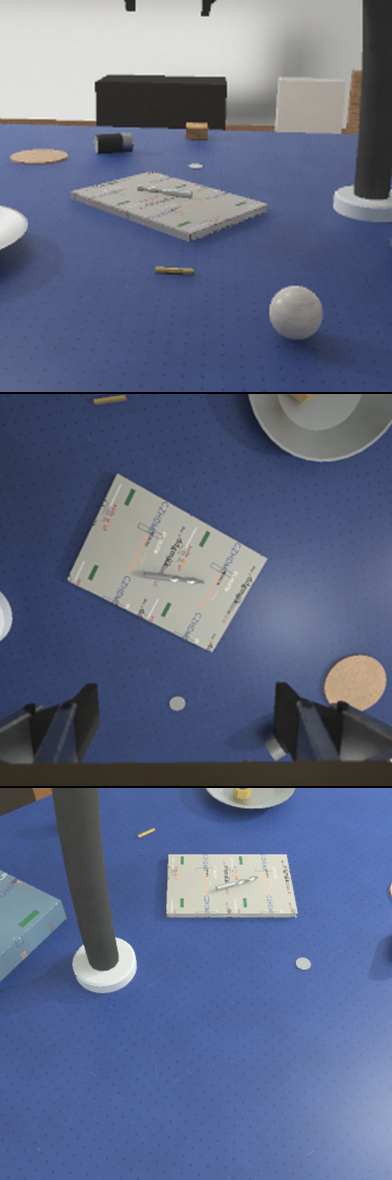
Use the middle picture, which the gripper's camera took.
Question: In this image, which is closer: the coaster located at (355,681) or the book located at (168,548)? Tell me briefly.
Answer: The book, it seems.

Question: I'm trying to tell which is farther from the camera, the plate located at (327,413) or the coin located at (177,703). Tell me briefly.
Answer: It would be the coin.

Question: From where this photo was taken, how far away is the spot at pixel (246,513) (inches)? Tell me briefly.
Answer: About 13.9 inches.

Question: Which object has the greater depth, the spot at pixel (367,672) or the spot at pixel (181,550)? Tell me briefly.
Answer: The spot at pixel (367,672), I'd say.

Question: Depth estimate for the spot at pixel (275,631), please. Answer in inches. Tell me briefly.
Answer: Its depth is about 15.2 inches.

Question: So how far away from us is the spot at pixel (14,709) in this picture (inches)? Tell me briefly.
Answer: It's roughly 14.9 inches from the lens.

Question: Kindly provide the distance between the plate located at (327,413) and the coin located at (177,703). Answer in inches. Tell me briefly.
Answer: Around 16.4 inches.

